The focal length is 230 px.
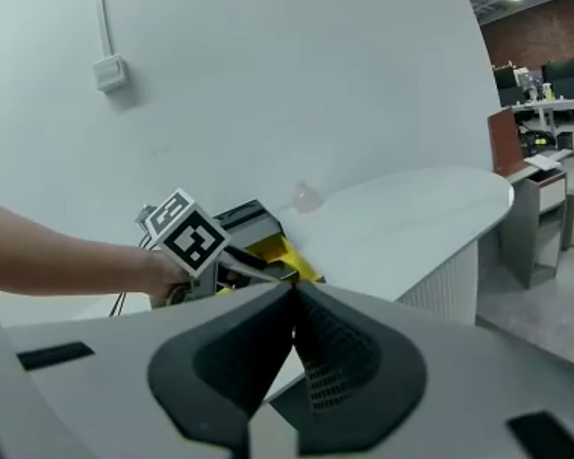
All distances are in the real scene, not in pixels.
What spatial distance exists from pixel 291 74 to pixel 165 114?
0.425 meters

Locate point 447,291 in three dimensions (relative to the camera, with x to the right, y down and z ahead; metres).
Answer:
(0.335, 0.149, 0.434)

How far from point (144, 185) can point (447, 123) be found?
1326 millimetres

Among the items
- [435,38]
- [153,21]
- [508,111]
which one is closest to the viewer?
[153,21]

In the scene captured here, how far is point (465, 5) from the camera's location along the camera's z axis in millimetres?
748

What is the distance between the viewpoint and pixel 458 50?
814 mm

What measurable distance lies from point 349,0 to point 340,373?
110.2 centimetres

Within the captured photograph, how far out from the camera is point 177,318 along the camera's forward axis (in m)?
0.077

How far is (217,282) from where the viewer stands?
298 mm

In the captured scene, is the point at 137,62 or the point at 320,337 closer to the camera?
the point at 320,337

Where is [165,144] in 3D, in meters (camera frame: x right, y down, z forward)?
(-0.365, -0.235, 0.605)

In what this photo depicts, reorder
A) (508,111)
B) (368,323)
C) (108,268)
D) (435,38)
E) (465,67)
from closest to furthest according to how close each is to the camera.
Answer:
(368,323) → (108,268) → (435,38) → (465,67) → (508,111)

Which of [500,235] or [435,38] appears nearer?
[435,38]

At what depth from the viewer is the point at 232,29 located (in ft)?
1.777

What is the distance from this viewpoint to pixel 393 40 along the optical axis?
69.7cm

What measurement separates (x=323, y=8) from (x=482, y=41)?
1.255 metres

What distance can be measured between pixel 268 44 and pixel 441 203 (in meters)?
0.700

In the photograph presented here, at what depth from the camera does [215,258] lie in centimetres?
27.9

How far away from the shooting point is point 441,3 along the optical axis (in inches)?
27.66

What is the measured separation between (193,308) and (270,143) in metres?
0.677

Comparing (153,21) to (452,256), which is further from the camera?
(153,21)

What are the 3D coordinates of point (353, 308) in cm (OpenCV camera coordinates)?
(2.5, 3.1, 8.8)

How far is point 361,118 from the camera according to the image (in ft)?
2.486
